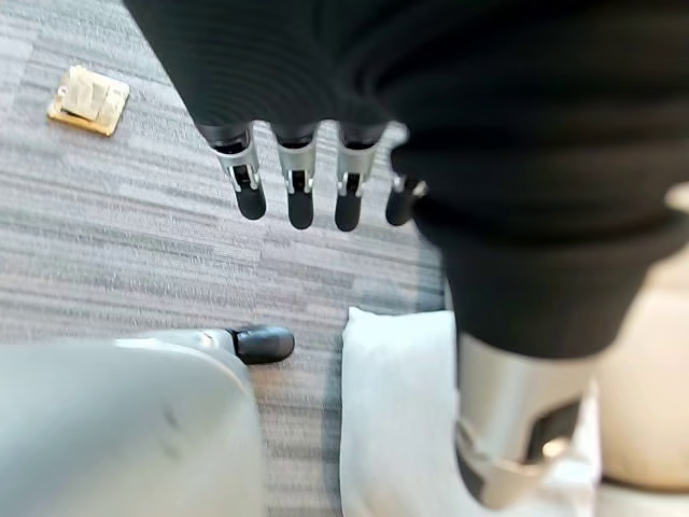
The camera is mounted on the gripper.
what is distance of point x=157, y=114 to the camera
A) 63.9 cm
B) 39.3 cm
A)
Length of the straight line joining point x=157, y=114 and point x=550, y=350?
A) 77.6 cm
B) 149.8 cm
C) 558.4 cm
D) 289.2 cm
A)
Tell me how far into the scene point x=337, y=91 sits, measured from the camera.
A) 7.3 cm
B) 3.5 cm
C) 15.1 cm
A)
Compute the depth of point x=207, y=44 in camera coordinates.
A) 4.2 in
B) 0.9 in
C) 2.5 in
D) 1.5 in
C)
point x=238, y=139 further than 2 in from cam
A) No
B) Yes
B)
